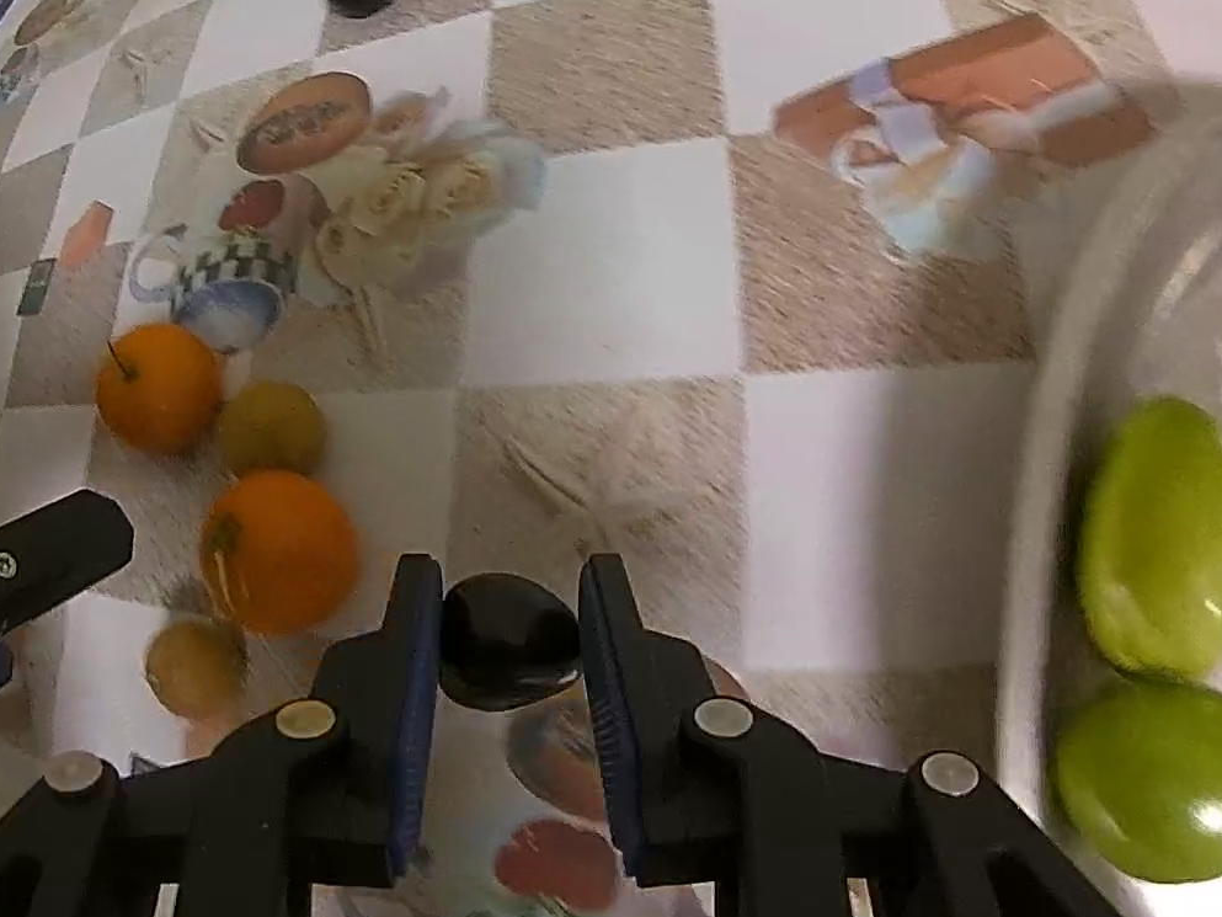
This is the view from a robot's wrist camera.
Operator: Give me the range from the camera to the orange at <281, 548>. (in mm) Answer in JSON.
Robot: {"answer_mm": 153}
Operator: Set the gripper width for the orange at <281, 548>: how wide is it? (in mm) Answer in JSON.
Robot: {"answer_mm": 35}
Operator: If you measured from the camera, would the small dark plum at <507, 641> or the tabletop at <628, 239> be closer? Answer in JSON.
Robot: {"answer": "small dark plum"}
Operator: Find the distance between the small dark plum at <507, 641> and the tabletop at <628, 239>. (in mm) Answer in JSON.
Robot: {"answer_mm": 100}
